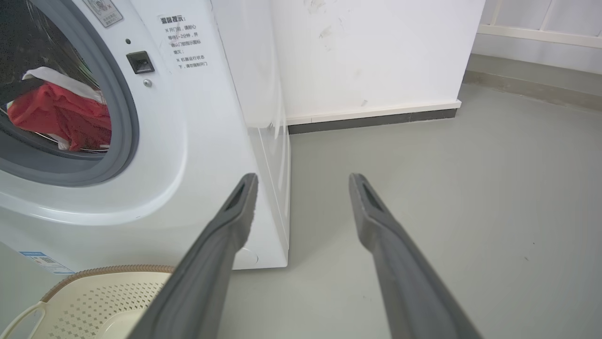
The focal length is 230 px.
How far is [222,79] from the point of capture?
0.817 feet

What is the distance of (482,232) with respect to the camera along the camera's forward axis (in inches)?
22.10

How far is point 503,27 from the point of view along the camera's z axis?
1.106 m

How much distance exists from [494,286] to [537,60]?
4.381 feet

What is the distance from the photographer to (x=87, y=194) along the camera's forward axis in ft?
1.294

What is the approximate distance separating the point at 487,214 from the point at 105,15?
2.724 ft

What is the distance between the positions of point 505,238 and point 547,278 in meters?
0.108

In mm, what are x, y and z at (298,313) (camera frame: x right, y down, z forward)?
(-2, 307, 482)

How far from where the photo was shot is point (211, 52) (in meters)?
0.231

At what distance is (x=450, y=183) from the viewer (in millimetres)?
690

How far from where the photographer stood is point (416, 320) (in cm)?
5.6

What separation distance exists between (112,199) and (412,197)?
0.708 m

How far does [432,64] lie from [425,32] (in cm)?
11.4

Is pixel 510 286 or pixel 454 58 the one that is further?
pixel 454 58

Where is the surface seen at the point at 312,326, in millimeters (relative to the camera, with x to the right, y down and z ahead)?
(28, 320, 461)

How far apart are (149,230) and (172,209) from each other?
9.1cm

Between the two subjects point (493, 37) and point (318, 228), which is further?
point (493, 37)

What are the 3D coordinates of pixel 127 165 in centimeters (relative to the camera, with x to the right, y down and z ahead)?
(-26.4, -0.1, 35.5)

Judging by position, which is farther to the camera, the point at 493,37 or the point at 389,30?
the point at 493,37

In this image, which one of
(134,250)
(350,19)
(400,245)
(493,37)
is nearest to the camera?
(400,245)

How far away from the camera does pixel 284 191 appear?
0.596 m

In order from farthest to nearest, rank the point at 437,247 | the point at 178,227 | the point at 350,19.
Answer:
the point at 350,19 > the point at 437,247 > the point at 178,227

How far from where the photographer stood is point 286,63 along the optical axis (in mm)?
812
